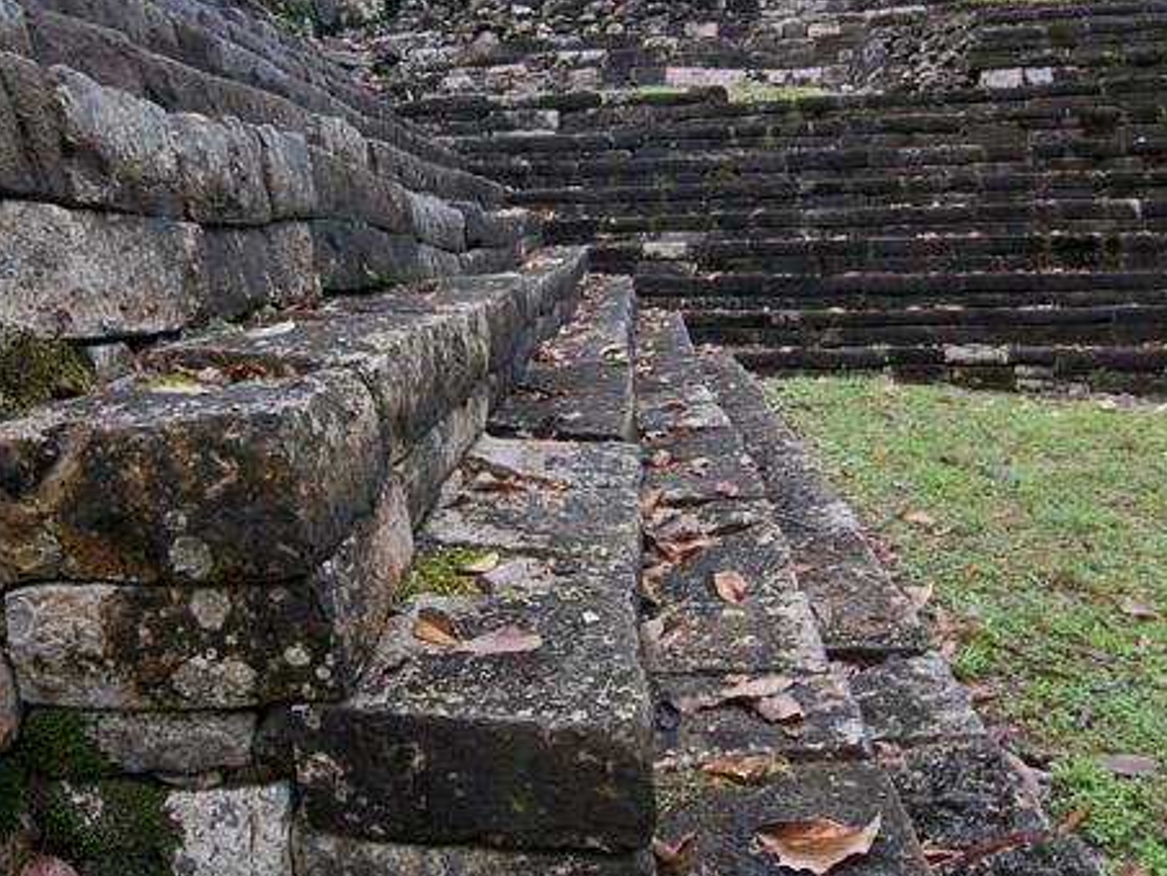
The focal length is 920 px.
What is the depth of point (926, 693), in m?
2.024
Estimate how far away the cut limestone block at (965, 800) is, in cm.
172.5
